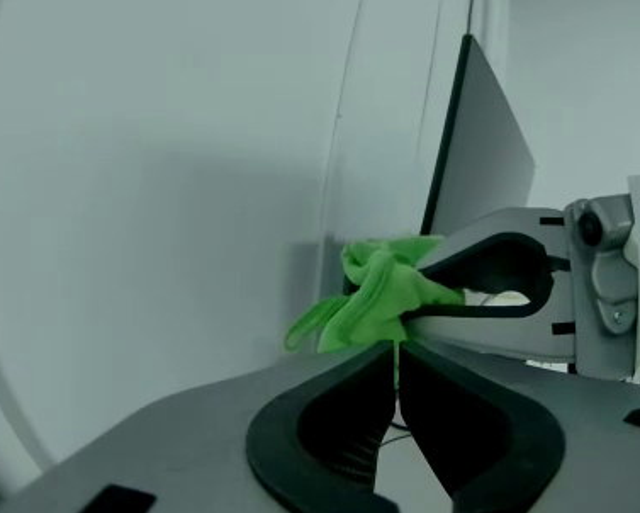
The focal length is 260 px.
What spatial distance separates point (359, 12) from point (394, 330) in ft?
1.636

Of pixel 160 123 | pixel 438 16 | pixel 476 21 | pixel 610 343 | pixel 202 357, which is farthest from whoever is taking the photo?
pixel 476 21

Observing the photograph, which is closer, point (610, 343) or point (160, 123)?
point (610, 343)

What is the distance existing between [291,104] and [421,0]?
0.494 metres

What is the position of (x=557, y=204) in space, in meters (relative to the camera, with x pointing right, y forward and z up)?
(0.957, 0.746, 0.186)

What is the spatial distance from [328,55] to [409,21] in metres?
0.294

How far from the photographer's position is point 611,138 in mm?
533

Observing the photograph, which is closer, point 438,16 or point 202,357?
point 202,357

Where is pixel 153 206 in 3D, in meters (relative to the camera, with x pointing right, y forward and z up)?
(-0.179, 0.262, 0.047)

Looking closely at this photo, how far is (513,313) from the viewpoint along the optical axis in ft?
0.371

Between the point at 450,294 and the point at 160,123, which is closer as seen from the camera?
the point at 450,294

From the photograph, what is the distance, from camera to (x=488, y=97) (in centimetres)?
18.1

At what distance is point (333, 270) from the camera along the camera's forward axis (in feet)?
1.608

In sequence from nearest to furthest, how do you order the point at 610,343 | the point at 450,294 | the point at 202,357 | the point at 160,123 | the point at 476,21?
the point at 610,343, the point at 450,294, the point at 160,123, the point at 202,357, the point at 476,21

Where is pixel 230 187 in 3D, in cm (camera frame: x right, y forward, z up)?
(-11.3, 31.5, 8.1)

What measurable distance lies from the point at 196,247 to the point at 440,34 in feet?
2.564

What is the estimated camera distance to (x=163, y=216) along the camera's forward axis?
0.896ft

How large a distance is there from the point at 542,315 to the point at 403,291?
7.8cm

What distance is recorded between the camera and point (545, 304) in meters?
0.103

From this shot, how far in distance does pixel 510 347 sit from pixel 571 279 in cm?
5.1

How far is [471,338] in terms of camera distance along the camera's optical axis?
12.3cm

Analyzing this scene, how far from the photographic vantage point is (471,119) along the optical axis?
0.175 meters

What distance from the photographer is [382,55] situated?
0.401 metres
